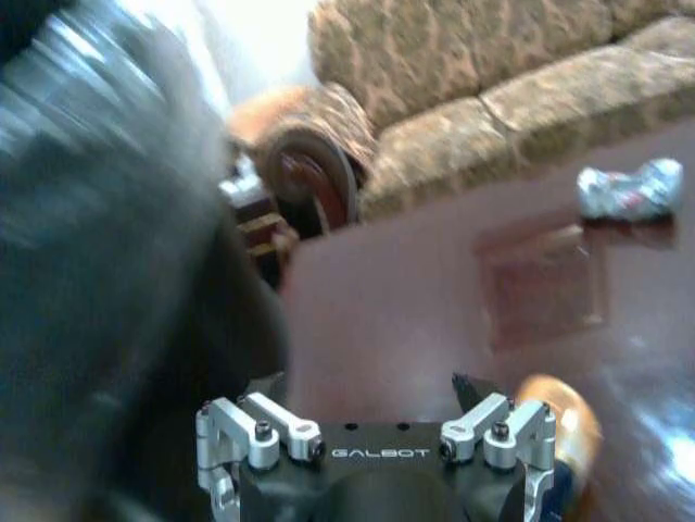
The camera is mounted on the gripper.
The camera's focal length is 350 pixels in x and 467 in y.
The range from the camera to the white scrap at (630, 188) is 0.54 metres.
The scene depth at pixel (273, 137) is 1.31 metres.
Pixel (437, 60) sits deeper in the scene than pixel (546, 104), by 0.45 metres.
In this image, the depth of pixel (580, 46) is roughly 1.50 metres.
